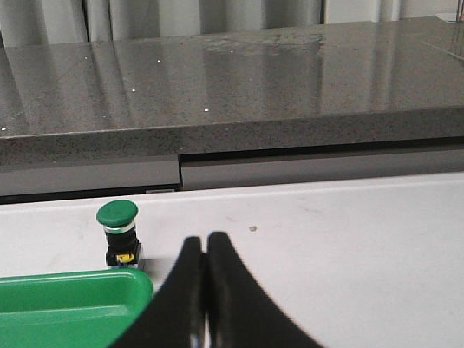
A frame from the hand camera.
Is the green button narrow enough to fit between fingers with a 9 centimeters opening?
Yep.
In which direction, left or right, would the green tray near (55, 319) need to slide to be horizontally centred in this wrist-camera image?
right
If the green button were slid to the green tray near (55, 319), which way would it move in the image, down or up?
down
